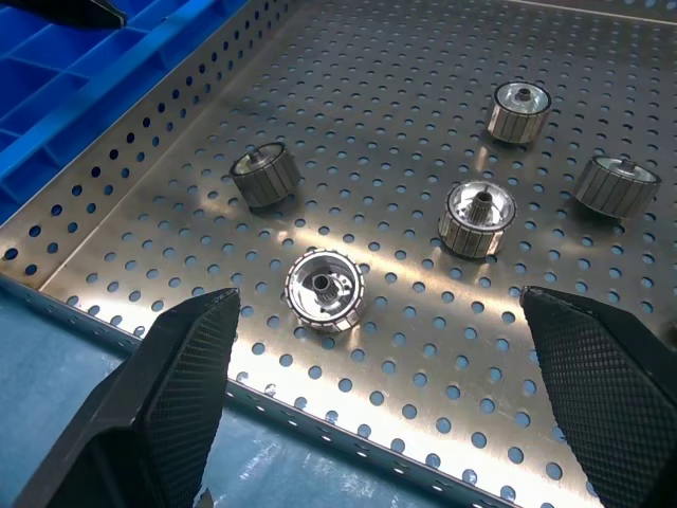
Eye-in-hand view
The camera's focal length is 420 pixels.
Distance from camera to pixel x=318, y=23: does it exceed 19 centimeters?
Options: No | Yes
Yes

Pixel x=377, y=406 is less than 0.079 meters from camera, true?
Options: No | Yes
No

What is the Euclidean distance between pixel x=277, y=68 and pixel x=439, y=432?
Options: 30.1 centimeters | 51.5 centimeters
30.1 centimeters

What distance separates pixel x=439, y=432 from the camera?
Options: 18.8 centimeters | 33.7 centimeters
18.8 centimeters

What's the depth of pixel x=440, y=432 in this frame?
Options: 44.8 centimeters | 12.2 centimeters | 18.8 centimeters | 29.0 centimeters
18.8 centimeters

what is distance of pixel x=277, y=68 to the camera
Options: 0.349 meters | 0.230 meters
0.349 meters

